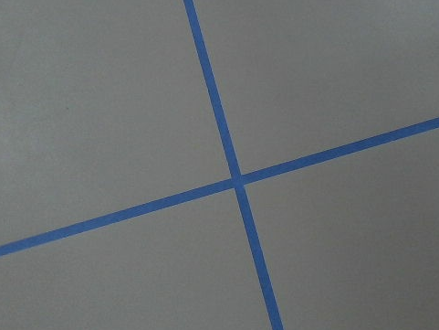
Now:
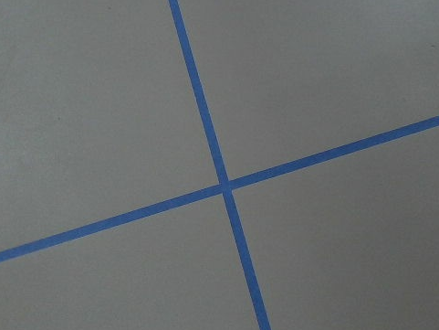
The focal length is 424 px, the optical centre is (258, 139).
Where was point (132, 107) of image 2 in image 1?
[143, 98]
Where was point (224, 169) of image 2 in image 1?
[236, 163]
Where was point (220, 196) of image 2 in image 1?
[232, 190]
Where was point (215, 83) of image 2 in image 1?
[228, 74]
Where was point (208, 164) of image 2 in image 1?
[220, 157]
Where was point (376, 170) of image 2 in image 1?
[393, 167]
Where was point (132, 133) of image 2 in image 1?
[143, 124]
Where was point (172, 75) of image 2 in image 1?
[183, 65]
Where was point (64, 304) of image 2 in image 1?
[72, 298]
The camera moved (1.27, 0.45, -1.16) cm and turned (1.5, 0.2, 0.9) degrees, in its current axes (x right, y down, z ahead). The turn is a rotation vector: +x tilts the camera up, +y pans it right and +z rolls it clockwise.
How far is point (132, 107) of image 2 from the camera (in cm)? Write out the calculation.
Same point in image 1: (143, 98)
Lens distortion: small
With the camera's turn undone = (143, 98) rotated by (-1.5, -0.2, -0.9) degrees = (141, 111)
Disparity in x = 141 − 132 = 9 px, too small to triangulate
Depth by eye ≈ 46.4 cm
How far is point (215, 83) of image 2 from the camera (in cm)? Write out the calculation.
Same point in image 1: (228, 74)
Lens distortion: small
With the camera's turn undone = (228, 74) rotated by (-1.5, -0.2, -0.9) degrees = (226, 86)
Disparity in x = 226 − 215 = 11 px
Pixels from centre = 226 − 258 = -32 px
Depth = (focal length × move right − pixels from centre × move ahead) / disparity = (424 × 1.27 − (-32) × (-1.16)) / 11 = (538.48 − 37.12) / 11 = 501.36 / 11 = 45.6 cm
